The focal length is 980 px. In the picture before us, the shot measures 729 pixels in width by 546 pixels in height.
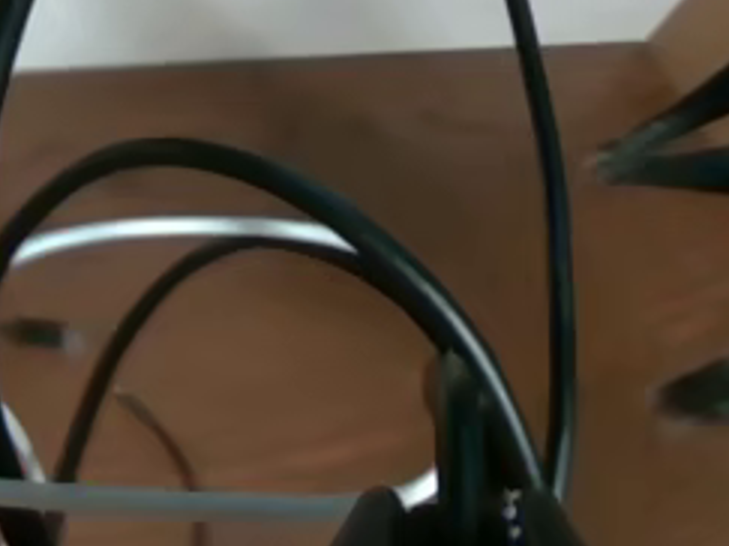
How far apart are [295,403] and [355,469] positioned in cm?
6.0

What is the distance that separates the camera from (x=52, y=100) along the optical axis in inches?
28.30

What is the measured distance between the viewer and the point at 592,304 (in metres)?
0.855

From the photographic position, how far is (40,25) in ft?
2.256

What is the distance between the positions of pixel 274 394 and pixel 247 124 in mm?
235

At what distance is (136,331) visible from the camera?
0.649 meters

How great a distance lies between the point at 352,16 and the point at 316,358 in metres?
0.314

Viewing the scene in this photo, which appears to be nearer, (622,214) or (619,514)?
(619,514)

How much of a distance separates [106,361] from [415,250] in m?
0.271

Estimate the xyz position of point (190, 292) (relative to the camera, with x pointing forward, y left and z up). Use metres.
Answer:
(0.686, 0.117, -0.012)

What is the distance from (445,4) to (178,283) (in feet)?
1.253

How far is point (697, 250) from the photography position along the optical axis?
0.967 m

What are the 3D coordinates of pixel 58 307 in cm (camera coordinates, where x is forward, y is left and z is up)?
(63.9, 19.1, -2.0)

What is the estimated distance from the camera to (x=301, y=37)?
0.831 metres

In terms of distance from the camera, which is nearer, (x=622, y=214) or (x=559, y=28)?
(x=622, y=214)

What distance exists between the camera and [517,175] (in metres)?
0.902

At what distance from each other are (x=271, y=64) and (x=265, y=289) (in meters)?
0.225

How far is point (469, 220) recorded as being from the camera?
0.841 m

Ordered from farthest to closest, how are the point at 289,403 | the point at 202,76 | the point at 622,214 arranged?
1. the point at 622,214
2. the point at 202,76
3. the point at 289,403

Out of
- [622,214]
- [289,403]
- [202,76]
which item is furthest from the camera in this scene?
[622,214]

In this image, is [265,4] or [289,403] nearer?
[289,403]

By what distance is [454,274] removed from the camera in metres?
0.802

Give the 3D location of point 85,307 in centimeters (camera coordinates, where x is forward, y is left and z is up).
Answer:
(64.7, 17.6, -2.1)
